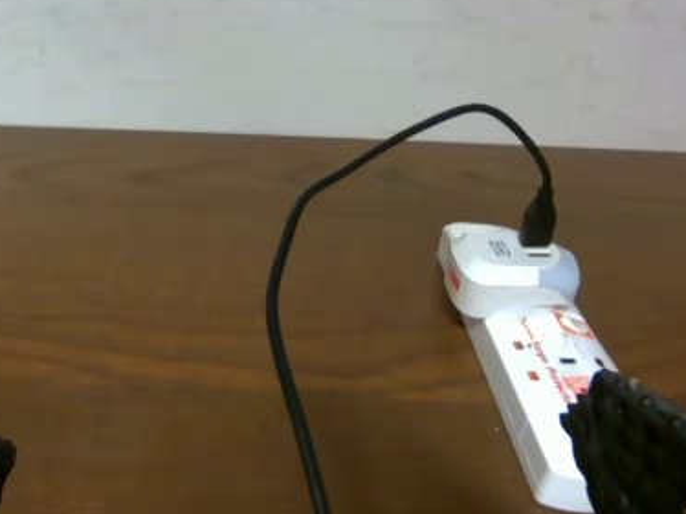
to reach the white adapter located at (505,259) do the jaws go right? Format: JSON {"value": true}
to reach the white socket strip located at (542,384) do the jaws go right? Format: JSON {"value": true}
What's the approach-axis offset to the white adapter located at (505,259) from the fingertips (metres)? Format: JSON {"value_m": 0.248}
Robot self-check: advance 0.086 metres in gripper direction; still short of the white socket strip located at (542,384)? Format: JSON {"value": true}
